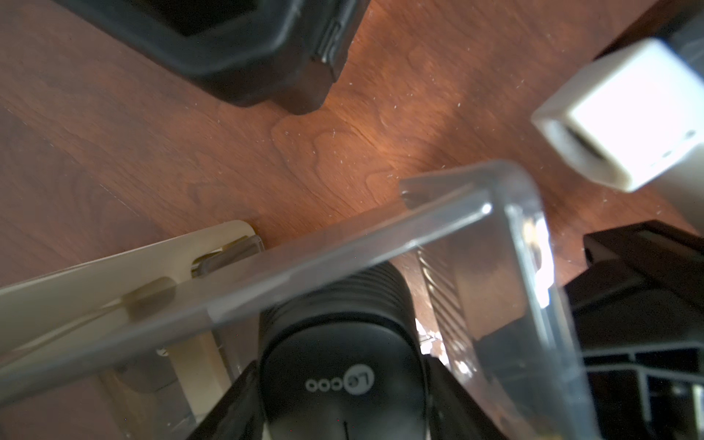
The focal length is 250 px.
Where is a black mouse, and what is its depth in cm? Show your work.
Position in the image: (338, 403)
Endpoints: (260, 353), (420, 351)
Span in pixels = √((420 − 260)² + (353 − 351)²) = 160 px
Physical span ≈ 5.3 cm
Distance = focal length × physical span / span in pixels = 250 × 5.3 / 160 = 8.3 cm
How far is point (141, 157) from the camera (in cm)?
18.6
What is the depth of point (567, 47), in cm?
15.7
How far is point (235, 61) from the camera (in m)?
0.062
